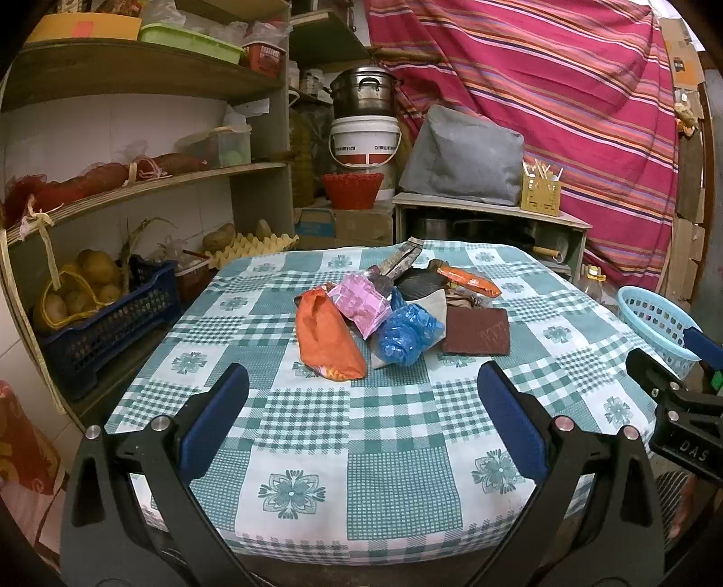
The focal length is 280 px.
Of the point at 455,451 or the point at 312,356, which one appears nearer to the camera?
the point at 455,451

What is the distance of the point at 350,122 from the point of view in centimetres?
99.4

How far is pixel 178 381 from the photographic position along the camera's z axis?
0.830 feet

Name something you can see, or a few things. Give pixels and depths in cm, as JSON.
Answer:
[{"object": "crumpled blue plastic bag", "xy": [407, 332], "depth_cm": 25.9}, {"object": "orange bag", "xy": [326, 337], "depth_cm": 31.8}, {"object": "pink wrapper", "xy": [362, 304], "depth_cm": 31.3}, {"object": "table", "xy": [398, 470], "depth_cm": 17.7}, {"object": "orange wrapper", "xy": [468, 280], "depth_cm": 32.1}, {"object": "flat brown packet", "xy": [478, 331], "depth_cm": 30.0}]

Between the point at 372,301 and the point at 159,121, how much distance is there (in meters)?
0.80

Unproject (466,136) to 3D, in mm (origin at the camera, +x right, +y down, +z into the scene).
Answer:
(386, -560, 871)

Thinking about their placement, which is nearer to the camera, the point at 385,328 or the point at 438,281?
the point at 385,328

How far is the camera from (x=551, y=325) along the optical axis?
1.086 ft

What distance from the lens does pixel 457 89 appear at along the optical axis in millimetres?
998

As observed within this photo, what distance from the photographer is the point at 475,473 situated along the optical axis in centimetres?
16.5

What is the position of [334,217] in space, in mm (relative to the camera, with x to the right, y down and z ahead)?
(-90, -234, 916)

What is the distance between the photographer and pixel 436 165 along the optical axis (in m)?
1.01

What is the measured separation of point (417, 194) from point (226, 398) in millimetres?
1131

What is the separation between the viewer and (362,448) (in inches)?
7.76

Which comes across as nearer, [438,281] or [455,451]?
[455,451]

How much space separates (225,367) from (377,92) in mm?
1121

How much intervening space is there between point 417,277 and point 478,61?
122.2 cm

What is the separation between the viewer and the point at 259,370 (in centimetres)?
28.2
